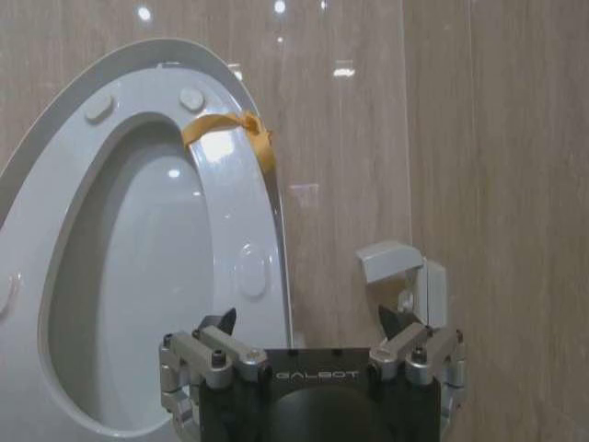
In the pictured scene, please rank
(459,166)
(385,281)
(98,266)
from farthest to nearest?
1. (385,281)
2. (459,166)
3. (98,266)

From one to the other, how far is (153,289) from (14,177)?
211mm

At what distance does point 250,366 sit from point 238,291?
18.6 centimetres

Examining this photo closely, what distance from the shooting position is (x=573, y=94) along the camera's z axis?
308 millimetres

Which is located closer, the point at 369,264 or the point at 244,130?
the point at 244,130

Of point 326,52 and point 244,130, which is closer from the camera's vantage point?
point 244,130

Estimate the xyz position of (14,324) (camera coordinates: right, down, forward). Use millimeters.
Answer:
(-312, 80, 325)

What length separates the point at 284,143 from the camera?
26.67 inches

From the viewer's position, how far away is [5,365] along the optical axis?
314 millimetres

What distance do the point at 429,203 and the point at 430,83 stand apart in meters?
0.187

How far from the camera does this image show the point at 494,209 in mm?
431

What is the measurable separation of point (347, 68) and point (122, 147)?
0.488 m

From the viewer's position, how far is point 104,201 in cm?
40.9

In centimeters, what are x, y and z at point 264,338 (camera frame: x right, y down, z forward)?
(-3.4, 8.3, 29.7)

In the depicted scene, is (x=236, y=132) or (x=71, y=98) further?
(x=71, y=98)

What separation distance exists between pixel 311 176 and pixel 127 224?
38.0cm

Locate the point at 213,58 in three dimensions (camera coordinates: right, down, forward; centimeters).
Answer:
(-12.4, -18.4, 43.6)

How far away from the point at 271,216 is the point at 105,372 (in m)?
0.271

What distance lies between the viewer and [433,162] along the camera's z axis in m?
0.615

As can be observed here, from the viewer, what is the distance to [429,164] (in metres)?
0.633

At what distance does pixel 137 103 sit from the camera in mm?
408

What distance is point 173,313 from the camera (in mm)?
393

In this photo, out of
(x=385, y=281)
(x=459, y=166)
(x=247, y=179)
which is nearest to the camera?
(x=247, y=179)
